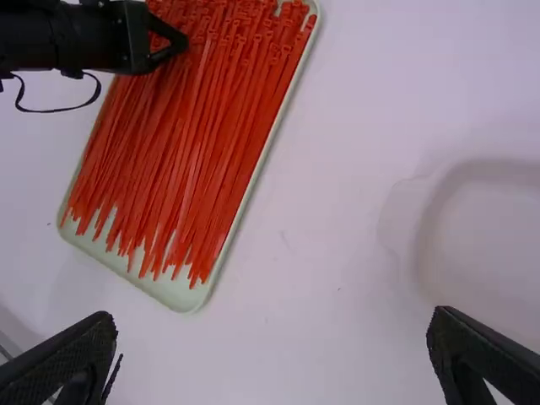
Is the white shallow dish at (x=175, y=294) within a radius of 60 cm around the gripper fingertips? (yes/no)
Yes
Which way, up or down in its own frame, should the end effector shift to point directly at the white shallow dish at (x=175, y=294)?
Down
